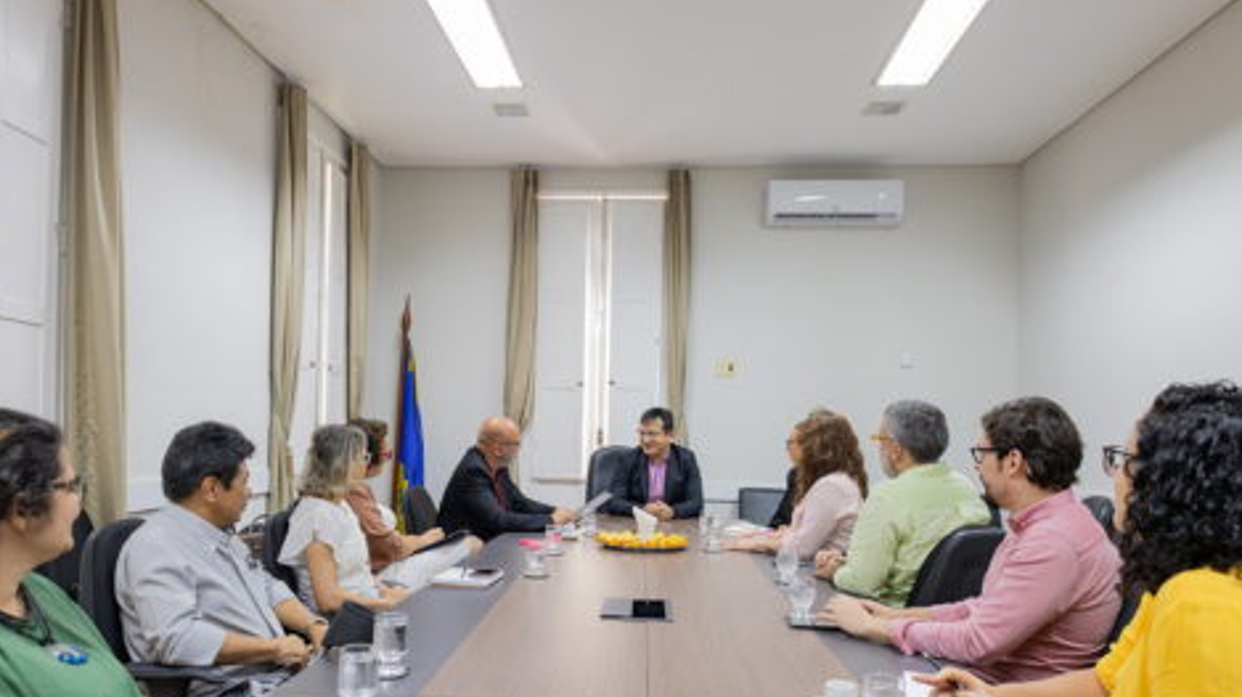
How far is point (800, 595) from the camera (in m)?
2.35
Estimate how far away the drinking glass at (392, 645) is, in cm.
182.6
